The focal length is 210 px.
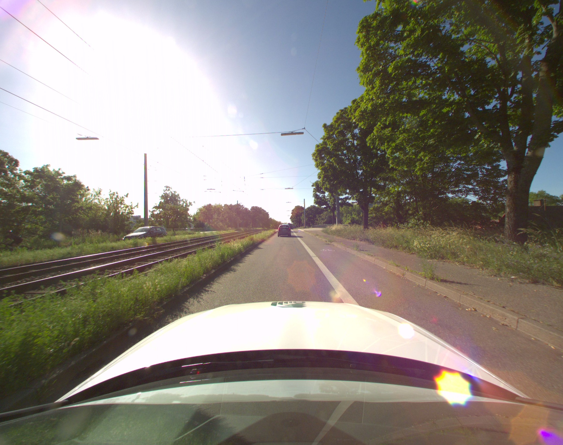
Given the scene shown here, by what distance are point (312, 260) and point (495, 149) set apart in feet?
21.9

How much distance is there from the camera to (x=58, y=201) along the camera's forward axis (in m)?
16.4

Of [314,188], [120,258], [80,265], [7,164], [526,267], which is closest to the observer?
[526,267]

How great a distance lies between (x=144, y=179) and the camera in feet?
89.8

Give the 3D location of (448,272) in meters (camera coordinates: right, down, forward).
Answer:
(4.37, 1.35, 5.66)

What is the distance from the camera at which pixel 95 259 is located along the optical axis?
9.84 metres

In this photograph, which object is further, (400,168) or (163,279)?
(400,168)

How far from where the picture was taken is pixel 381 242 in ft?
37.5

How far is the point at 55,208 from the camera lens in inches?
649

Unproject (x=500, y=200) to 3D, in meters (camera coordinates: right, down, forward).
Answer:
(14.61, -1.37, 14.30)

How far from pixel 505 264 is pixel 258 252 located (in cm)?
934

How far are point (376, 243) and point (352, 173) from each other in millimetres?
5459

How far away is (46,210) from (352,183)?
75.9ft

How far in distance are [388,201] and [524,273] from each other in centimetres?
1783

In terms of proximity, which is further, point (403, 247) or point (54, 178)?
point (54, 178)

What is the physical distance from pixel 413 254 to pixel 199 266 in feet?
26.4

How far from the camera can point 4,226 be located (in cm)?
1960

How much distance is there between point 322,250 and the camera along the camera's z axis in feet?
38.7

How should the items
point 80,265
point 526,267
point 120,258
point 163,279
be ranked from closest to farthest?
point 163,279 → point 526,267 → point 80,265 → point 120,258

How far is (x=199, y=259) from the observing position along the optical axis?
21.7 ft

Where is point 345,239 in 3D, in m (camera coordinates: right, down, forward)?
(5.12, 1.49, 17.90)

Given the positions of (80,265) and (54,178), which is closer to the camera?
(80,265)

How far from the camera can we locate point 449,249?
7269 mm
